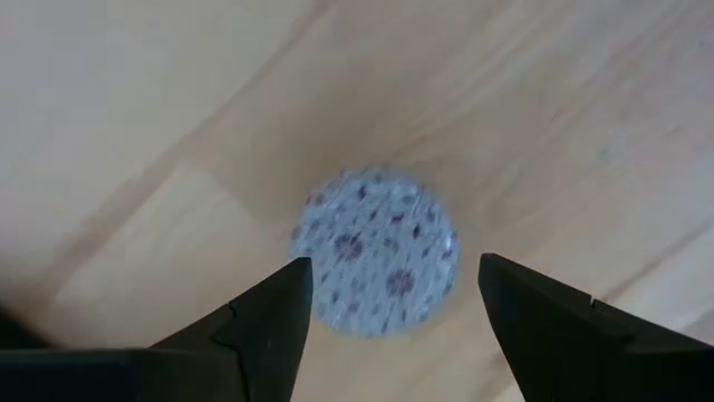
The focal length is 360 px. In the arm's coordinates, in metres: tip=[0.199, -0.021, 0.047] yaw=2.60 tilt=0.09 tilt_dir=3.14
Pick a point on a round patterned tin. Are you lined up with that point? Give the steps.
Round patterned tin: pixel (375, 235)
Where the gripper would land: (384, 242)
Error right in the image ~ -0.003 m
Error up in the image ~ 0.003 m
Image right, in the arm's axes = (cos(yaw), sin(yaw)) = (cos(2.60), sin(2.60)) = (-0.857, 0.516)
Image up, in the arm's axes = (-sin(yaw), cos(yaw)) = (-0.516, -0.857)
Move = error right * image right + error up * image up = -0.003 * (-0.857, 0.516) + 0.003 * (-0.516, -0.857) = (0.001, -0.004) m
Goal = tip + move = (0.199, -0.021) + (0.001, -0.004) = (0.200, -0.025) m
Length of the move = sqrt(0.001**2 + (-0.004)**2) = 0.004 m
Lined up (within 0.02 m)? 0.004 < 0.02, so yes
